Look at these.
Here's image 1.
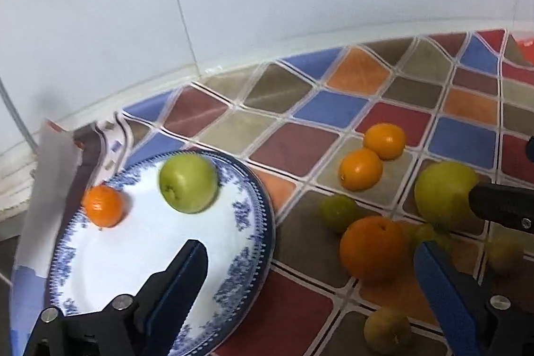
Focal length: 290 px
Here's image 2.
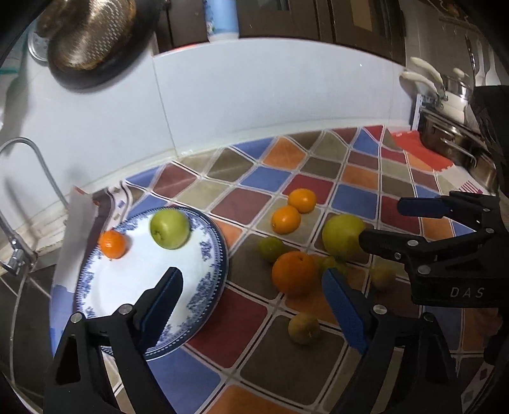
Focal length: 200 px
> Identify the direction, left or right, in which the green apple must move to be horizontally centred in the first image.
right
